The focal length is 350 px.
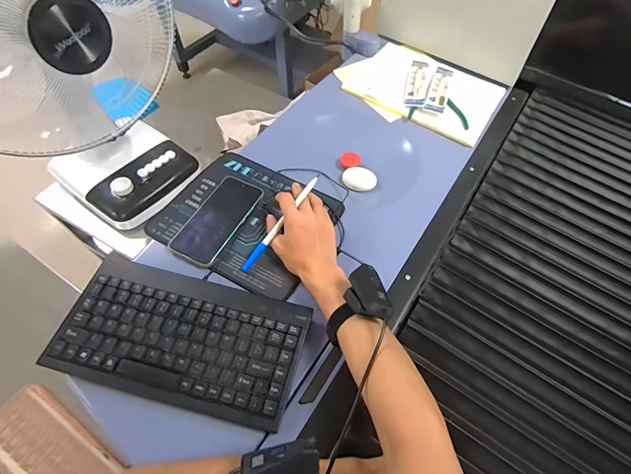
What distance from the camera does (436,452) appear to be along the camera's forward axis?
11.20 inches

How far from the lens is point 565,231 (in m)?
0.587

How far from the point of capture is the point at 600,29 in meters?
1.219

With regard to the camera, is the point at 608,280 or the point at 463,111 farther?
the point at 463,111

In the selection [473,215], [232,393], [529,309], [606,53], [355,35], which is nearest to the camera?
[232,393]

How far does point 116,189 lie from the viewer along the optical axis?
2.856 feet

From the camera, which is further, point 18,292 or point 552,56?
point 552,56

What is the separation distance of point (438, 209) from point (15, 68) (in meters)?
0.746

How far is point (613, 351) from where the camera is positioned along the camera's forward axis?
48.1 cm

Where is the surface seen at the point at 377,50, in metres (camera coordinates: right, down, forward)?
(0.152, -0.455, 0.827)

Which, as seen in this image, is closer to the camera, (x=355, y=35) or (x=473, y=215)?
(x=473, y=215)

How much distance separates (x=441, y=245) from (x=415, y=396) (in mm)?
303

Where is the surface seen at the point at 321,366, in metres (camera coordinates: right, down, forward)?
(0.010, 0.166, 0.462)

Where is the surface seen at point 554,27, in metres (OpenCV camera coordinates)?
(0.942, -0.821, 1.279)

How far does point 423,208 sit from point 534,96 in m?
0.463

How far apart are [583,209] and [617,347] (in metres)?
0.253

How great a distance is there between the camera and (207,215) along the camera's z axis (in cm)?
56.4

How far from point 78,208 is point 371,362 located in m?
0.999

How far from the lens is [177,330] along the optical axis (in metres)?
0.461

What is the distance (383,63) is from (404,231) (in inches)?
18.27

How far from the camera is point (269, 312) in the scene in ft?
1.573

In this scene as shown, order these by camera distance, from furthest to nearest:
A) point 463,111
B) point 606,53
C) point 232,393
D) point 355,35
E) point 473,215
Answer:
point 606,53 → point 355,35 → point 463,111 → point 473,215 → point 232,393

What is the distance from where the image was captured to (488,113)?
0.723 meters
